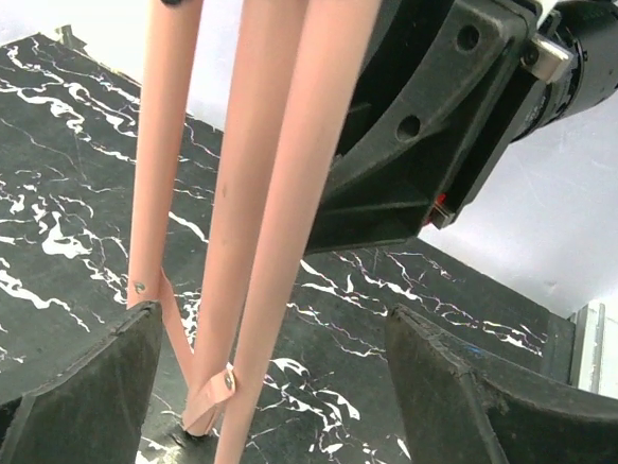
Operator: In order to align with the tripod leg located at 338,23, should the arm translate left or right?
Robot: Right.
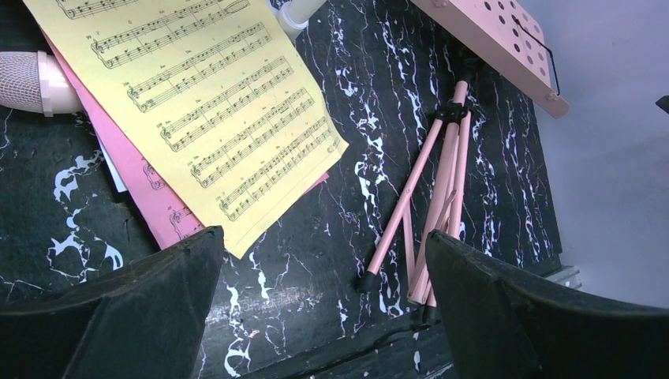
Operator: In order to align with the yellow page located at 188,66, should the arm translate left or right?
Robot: Left.
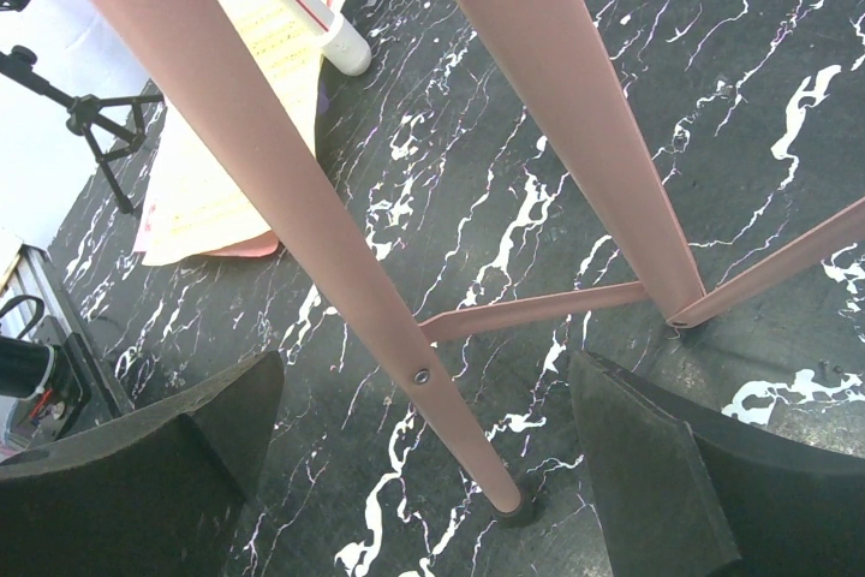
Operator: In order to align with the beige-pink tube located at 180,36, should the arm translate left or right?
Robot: Left.
